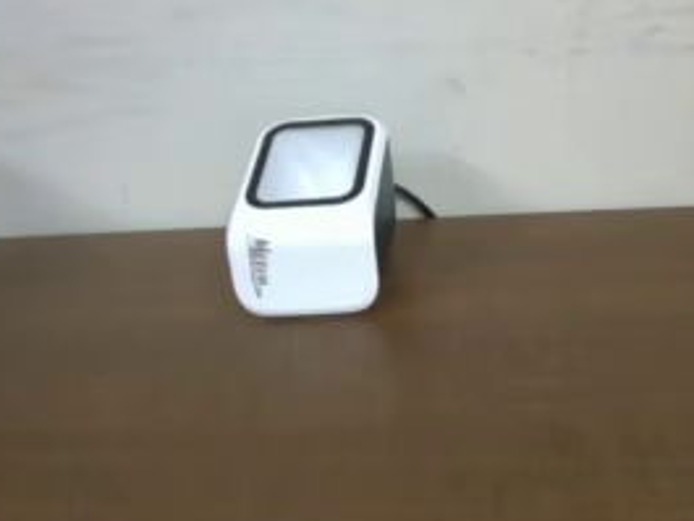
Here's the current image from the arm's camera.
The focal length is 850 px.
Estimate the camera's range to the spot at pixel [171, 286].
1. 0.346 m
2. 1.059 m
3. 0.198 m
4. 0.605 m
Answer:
4
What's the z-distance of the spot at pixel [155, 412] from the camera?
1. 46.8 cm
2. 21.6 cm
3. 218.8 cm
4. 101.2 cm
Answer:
1
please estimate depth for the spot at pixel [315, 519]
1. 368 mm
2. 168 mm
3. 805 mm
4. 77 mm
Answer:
1
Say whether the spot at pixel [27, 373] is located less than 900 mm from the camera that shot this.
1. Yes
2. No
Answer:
1
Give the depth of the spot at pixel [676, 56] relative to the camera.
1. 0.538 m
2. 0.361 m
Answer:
1
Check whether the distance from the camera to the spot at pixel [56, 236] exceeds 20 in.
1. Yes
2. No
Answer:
1
